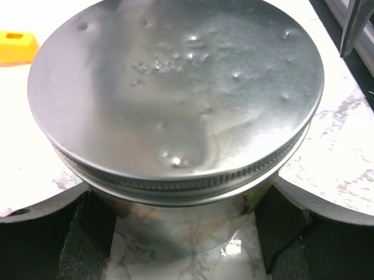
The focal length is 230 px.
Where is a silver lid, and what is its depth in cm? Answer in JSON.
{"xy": [174, 87], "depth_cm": 6.0}
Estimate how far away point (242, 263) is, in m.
0.056
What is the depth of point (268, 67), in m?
0.063
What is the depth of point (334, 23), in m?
0.276
